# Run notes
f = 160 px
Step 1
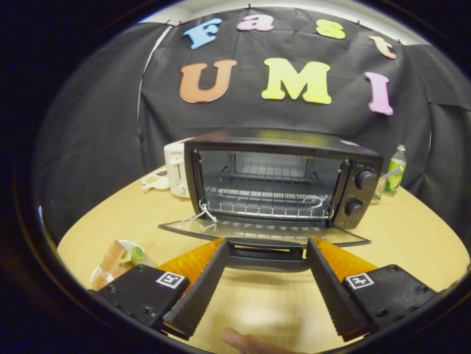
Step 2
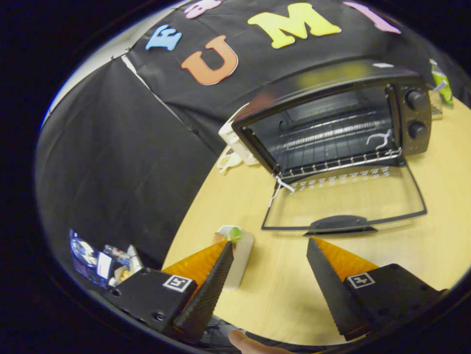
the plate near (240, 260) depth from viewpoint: 25 cm.
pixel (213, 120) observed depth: 91 cm.
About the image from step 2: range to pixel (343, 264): 7 cm.
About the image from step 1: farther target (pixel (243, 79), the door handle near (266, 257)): Pixel (243, 79).
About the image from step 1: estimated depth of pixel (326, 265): 8 cm.
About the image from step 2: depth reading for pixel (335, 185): 26 cm.
